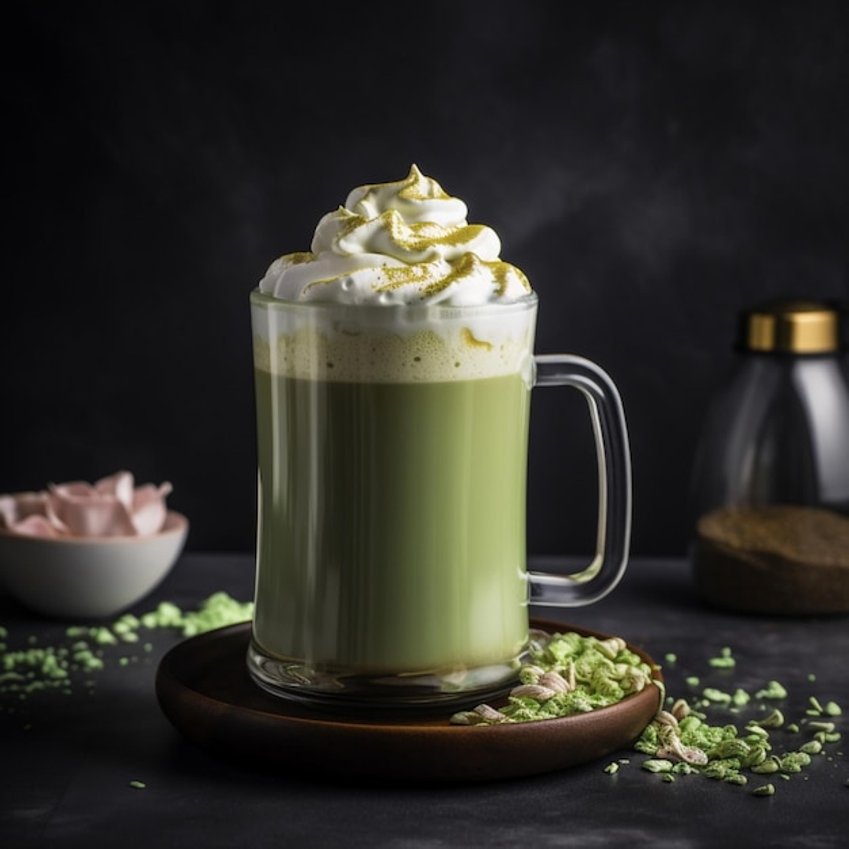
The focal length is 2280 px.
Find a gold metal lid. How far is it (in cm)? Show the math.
Pixel: (791, 327)
Edge pixels: (742, 328), (838, 327)
Size in pixels = √((838 − 742)² + (328 − 327)²) = 96 px
Actual size ≈ 3.9 cm
Depth = focal length × actual size ÷ size in pixels = 2280 × 3.9 ÷ 96 = 92.6 cm
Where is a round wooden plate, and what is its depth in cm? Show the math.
Pixel: (368, 738)
Edge pixels: (160, 705), (632, 742)
Size in pixels = √((632 − 160)² + (742 − 705)²) = 473 px
Actual size ≈ 14.3 cm
Depth = focal length × actual size ÷ size in pixels = 2280 × 14.3 ÷ 473 = 68.9 cm
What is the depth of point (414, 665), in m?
0.709
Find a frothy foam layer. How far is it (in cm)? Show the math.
Pixel: (391, 342)
Edge pixels: (255, 339), (532, 345)
Size in pixels = √((532 − 255)² + (345 − 339)²) = 277 px
Actual size ≈ 8.4 cm
Depth = focal length × actual size ÷ size in pixels = 2280 × 8.4 ÷ 277 = 69.1 cm
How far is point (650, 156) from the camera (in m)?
1.007
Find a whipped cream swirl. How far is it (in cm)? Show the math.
Pixel: (398, 252)
Edge pixels: (270, 266), (514, 266)
Size in pixels = 514 − 270 = 244 px
Actual size ≈ 7.6 cm
Depth = focal length × actual size ÷ size in pixels = 2280 × 7.6 ÷ 244 = 71.0 cm
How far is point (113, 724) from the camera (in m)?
0.766
